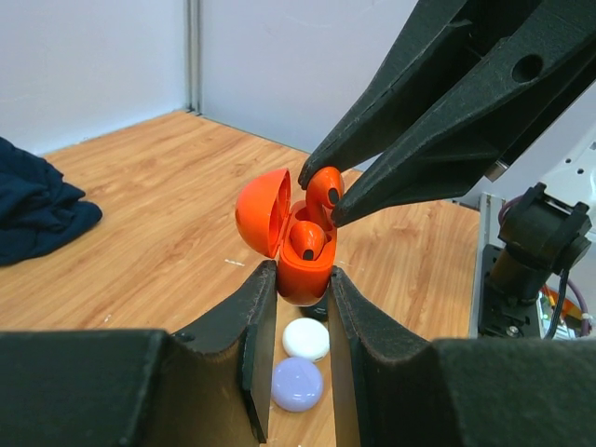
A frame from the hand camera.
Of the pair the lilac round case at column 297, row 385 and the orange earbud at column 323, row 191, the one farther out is the lilac round case.
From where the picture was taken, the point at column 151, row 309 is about 388 millimeters away.
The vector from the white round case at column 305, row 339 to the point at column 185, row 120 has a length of 645 millimeters.
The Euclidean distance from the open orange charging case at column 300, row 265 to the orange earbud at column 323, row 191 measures 29 millimeters.
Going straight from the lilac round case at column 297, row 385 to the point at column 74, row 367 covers 317 millimeters.
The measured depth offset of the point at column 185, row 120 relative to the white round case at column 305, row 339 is 464 millimeters.
